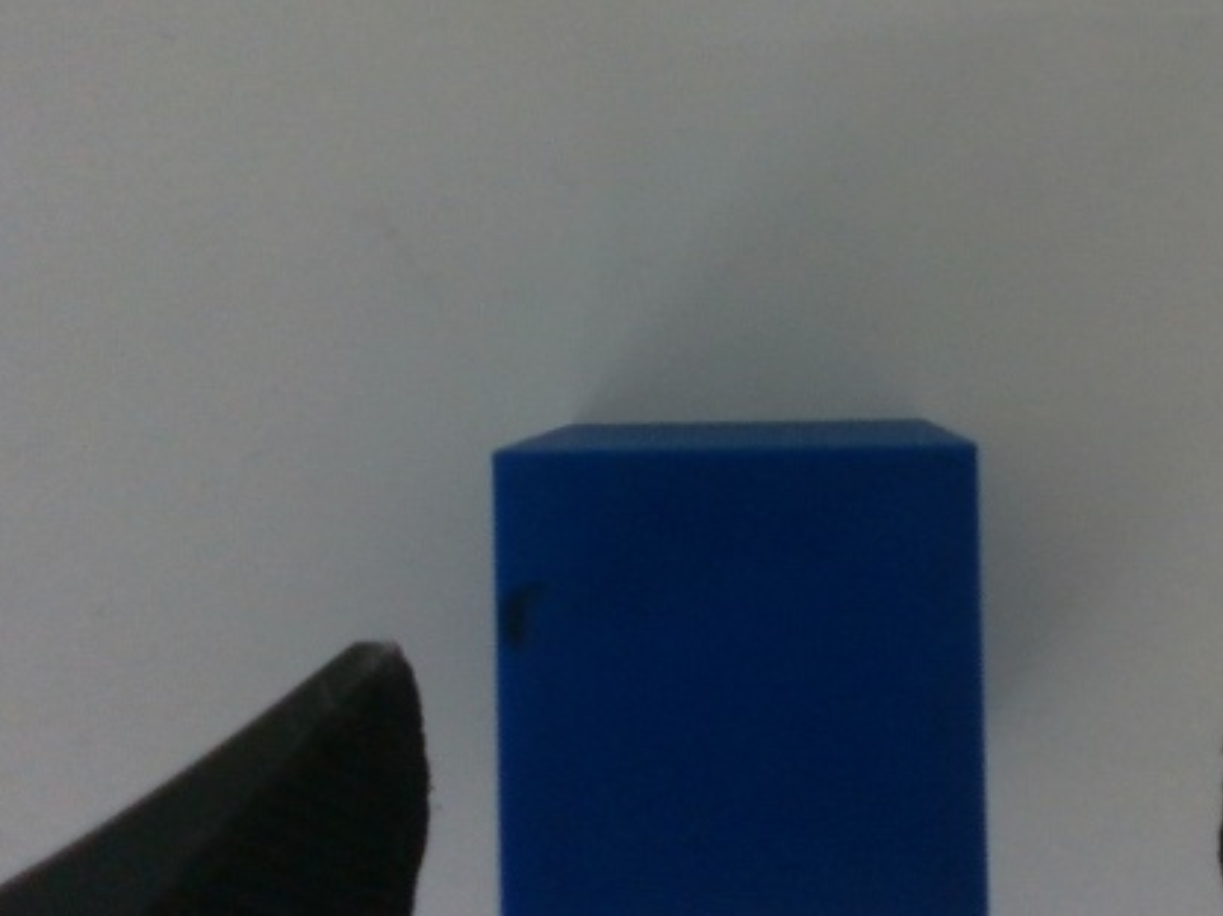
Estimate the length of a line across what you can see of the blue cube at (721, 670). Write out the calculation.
Actual size ≈ 4.8 cm
Opposite edges: (500, 675), (981, 665)
Apparent size = √((981 - 500)² + (675 - 665)²) = 481 px
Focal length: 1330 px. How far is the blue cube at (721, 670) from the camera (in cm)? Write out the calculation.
Distance = focal length × actual size / apparent size = 1330 × 4.8 / 481 = 13.3 cm
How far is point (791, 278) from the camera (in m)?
0.18
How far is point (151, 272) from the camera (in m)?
0.18
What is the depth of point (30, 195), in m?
0.18
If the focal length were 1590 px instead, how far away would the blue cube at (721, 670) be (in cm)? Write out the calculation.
Distance = focal length × actual size / apparent size = 1590 × 4.8 / 481 = 15.9 cm
